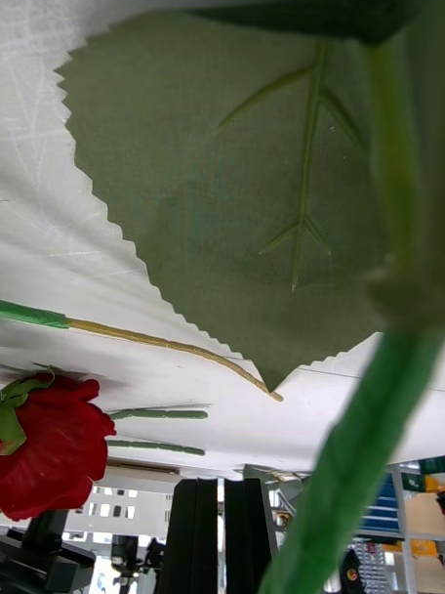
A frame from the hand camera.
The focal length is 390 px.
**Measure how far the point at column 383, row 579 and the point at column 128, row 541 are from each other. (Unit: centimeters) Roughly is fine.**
425 cm

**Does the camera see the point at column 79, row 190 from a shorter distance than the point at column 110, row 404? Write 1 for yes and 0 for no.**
1

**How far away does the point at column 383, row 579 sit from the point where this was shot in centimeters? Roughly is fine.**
406 cm

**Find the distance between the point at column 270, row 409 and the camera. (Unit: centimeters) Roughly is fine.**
25 cm

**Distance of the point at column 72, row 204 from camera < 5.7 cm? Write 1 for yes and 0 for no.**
0

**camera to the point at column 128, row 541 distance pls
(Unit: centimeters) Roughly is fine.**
108 cm

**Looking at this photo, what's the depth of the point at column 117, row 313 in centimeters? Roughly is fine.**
14 cm

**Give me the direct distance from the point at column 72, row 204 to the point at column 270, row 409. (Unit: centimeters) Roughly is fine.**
20 cm

